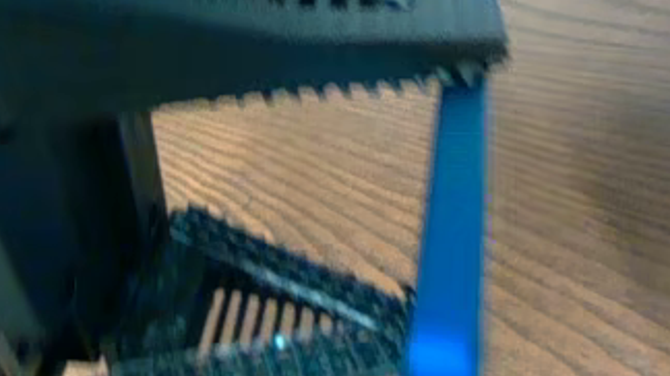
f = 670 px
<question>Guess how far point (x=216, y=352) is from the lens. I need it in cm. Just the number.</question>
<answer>15.3</answer>
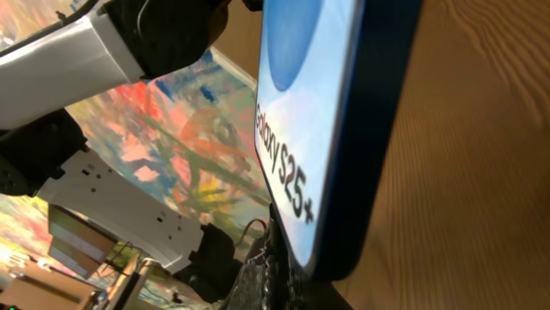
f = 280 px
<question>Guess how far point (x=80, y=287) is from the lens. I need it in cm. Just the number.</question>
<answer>300.9</answer>
